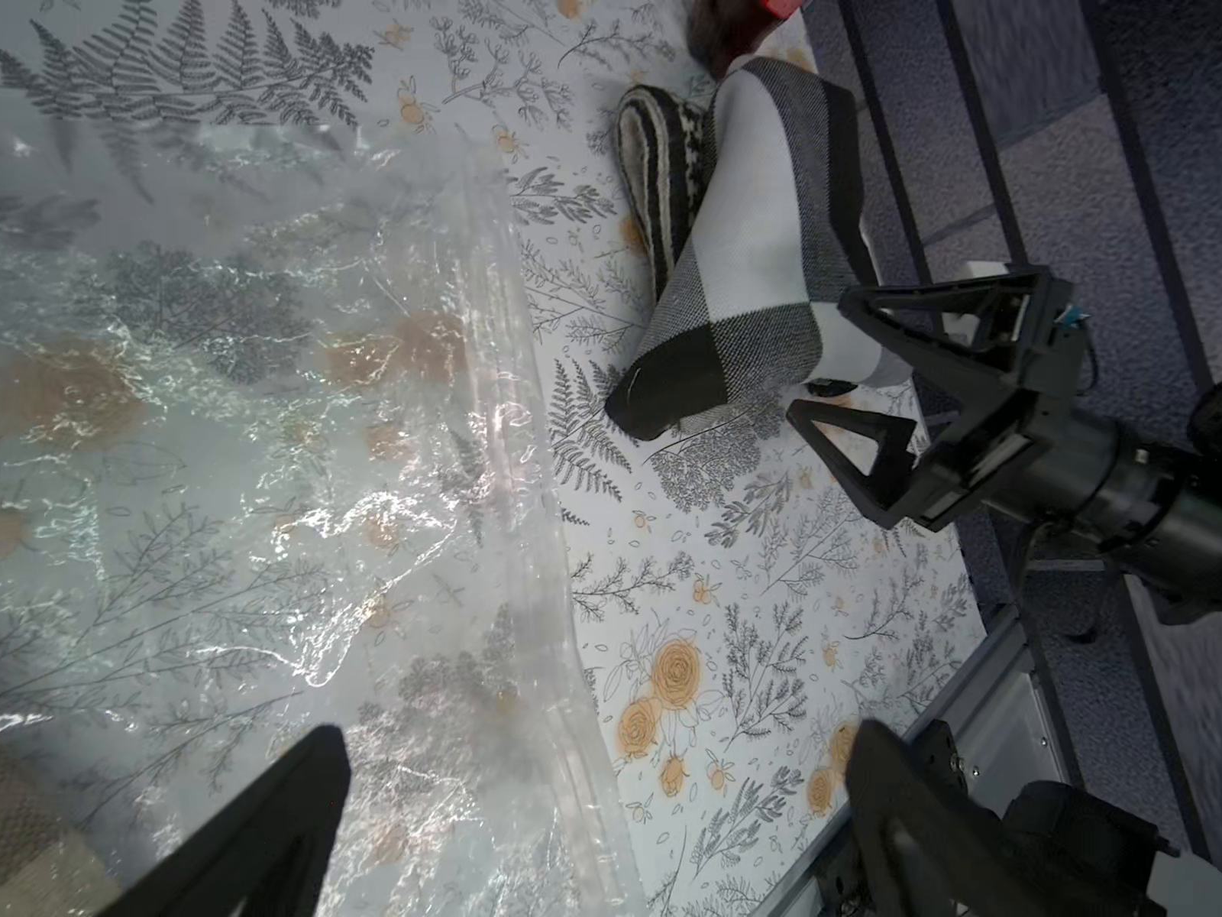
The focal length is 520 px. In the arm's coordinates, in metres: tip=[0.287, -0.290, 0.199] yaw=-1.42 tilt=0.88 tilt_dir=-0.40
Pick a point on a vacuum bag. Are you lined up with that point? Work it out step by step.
Vacuum bag: pixel (207, 445)
Where the gripper would land if lowered straight down: (386, 652)
Gap right in the picture: about -0.081 m
Gap up in the picture: about 0.083 m
Picture right, in the arm's axes = (cos(yaw), sin(yaw)) = (cos(-1.42), sin(-1.42)) = (0.150, -0.989)
Picture up, in the arm's axes = (-sin(yaw), cos(yaw)) = (0.989, 0.150)
Move = gap right * picture right + gap up * picture up = -0.081 * (0.150, -0.989) + 0.083 * (0.989, 0.150) = (0.070, 0.093) m
New position = tip + move = (0.287, -0.290) + (0.070, 0.093) = (0.357, -0.197) m
Length of the move = sqrt(0.070^2 + 0.093^2) = 0.116 m
Lined up (within 0.02 m)? 0.116 >= 0.02, so no
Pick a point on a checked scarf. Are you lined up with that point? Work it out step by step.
Checked scarf: pixel (745, 262)
Where the gripper would land if lowered straight down: (386, 652)
Gap right in the picture: about 0.169 m
Gap up in the picture: about 0.204 m
Picture right, in the arm's axes = (cos(yaw), sin(yaw)) = (cos(-1.42), sin(-1.42)) = (0.150, -0.989)
Picture up, in the arm's axes = (-sin(yaw), cos(yaw)) = (0.989, 0.150)
Move = gap right * picture right + gap up * picture up = 0.169 * (0.150, -0.989) + 0.204 * (0.989, 0.150) = (0.227, -0.137) m
New position = tip + move = (0.287, -0.290) + (0.227, -0.137) = (0.514, -0.427) m
Length of the move = sqrt(0.227^2 + (-0.137)^2) = 0.265 m
Lined up (within 0.02 m)? 0.265 >= 0.02, so no
